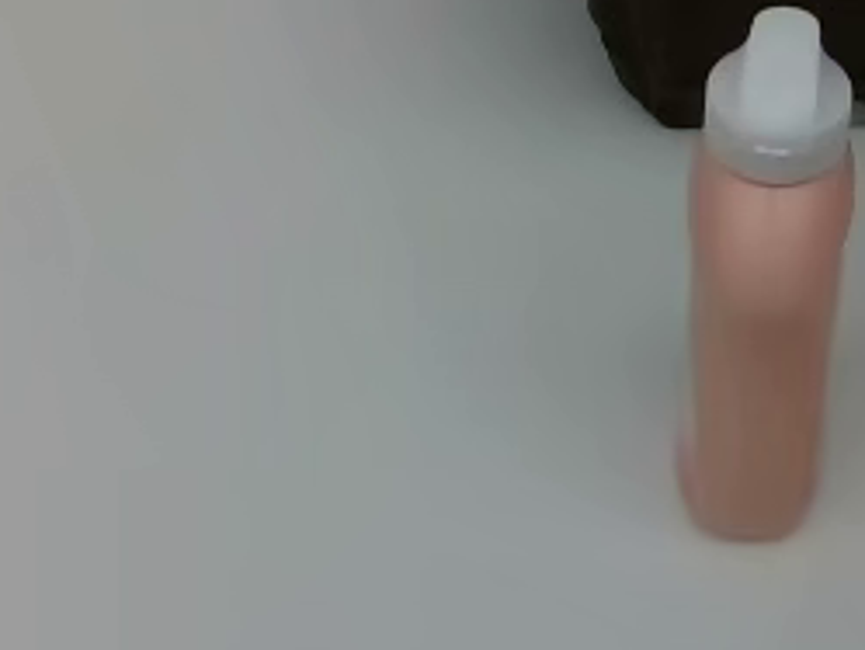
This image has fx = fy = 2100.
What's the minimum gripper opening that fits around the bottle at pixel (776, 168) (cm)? Approximately 2.9 cm.
